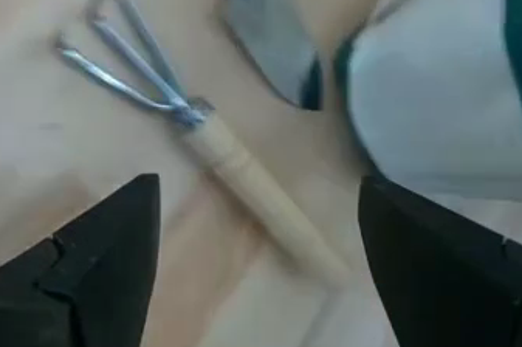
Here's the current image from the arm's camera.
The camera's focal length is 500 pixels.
distance left right from fingers to the wooden-handled rake near (178,110)? (Unit: mm) Answer: 25 left
Is the wooden-handled rake near (178,110) beyond where the jaws end up after a 45 millimetres advance along their pointing direction? (yes/no) Answer: yes
How far should I advance the hand so its fingertips are level with the trowel near (262,22)? (Unit: mm) Just the number. Answer: 122
